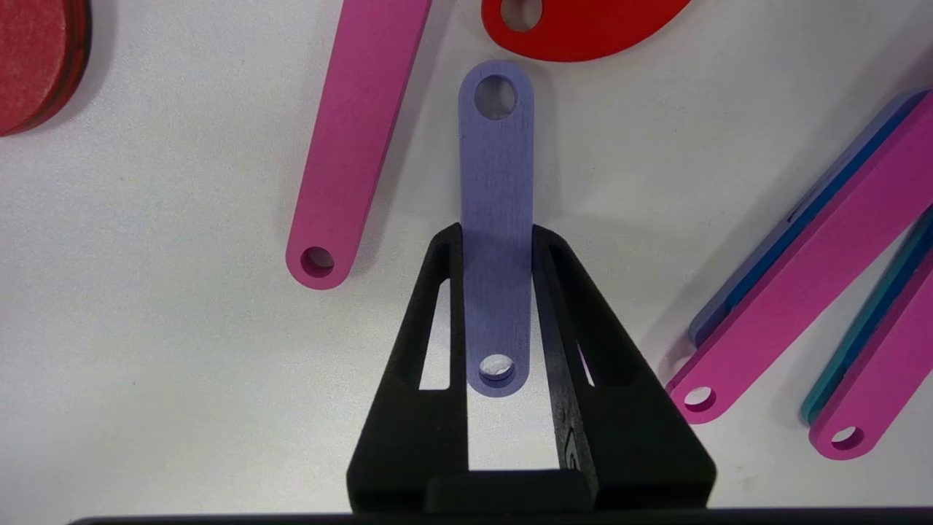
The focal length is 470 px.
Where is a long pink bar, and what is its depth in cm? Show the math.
Pixel: (380, 26)
Edges: (314, 128), (386, 148)
Apparent span = sqrt((386 - 314)**2 + (148 - 128)**2) = 75 px
Real span ~ 1.8 cm
Depth = focal length * real span / apparent span = 470 * 1.8 / 75 = 11.3 cm
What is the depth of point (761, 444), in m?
0.16
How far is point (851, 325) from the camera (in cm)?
14.3
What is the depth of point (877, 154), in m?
0.12
